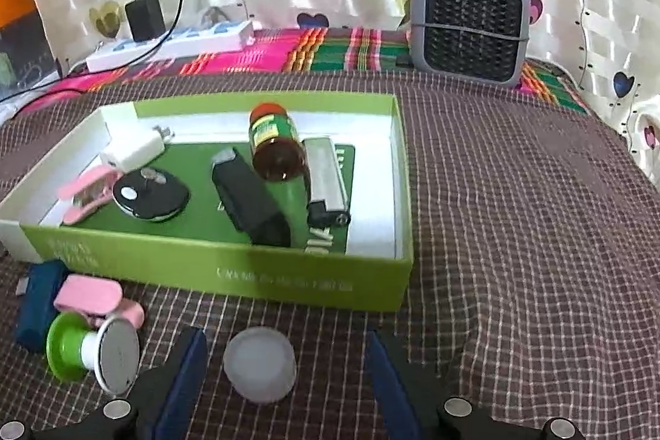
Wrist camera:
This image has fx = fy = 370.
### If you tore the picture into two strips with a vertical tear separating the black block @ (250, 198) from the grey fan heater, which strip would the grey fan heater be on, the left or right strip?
Right

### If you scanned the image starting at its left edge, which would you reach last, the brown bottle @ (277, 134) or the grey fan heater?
The grey fan heater

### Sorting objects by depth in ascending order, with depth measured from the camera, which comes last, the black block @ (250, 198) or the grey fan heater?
The grey fan heater

